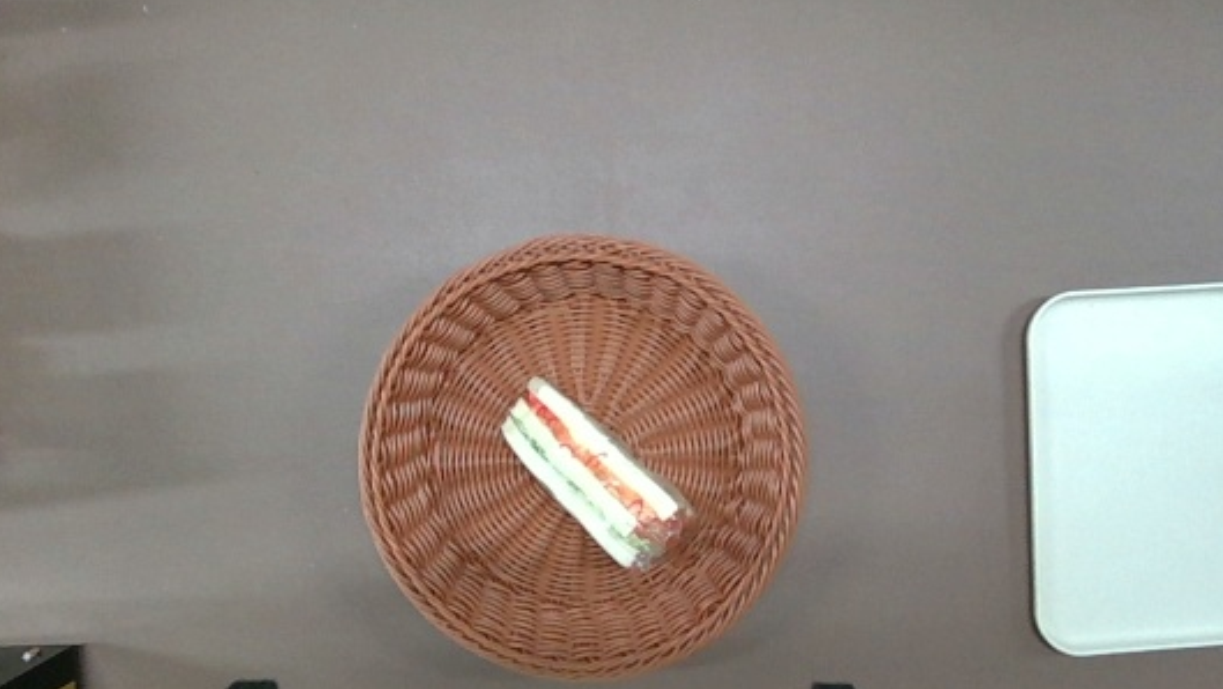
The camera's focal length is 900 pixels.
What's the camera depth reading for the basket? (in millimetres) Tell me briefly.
About 621 mm from the camera.
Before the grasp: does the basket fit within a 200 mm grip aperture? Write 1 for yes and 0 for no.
0
